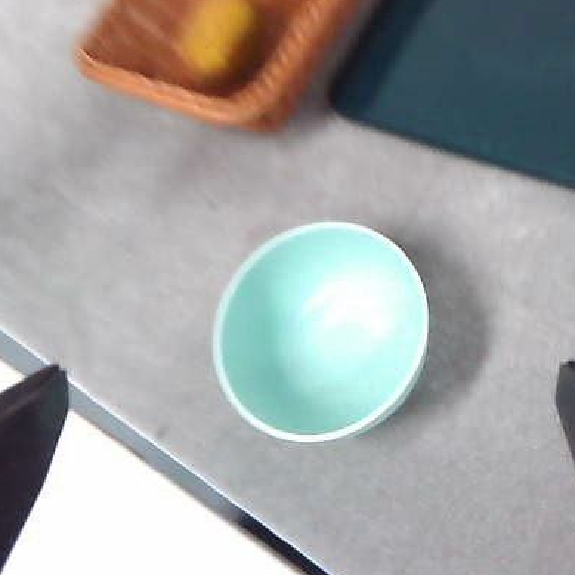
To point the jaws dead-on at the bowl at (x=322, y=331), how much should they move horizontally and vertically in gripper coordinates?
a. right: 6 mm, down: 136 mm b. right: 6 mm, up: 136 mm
a
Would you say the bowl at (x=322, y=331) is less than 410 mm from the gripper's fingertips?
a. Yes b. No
a
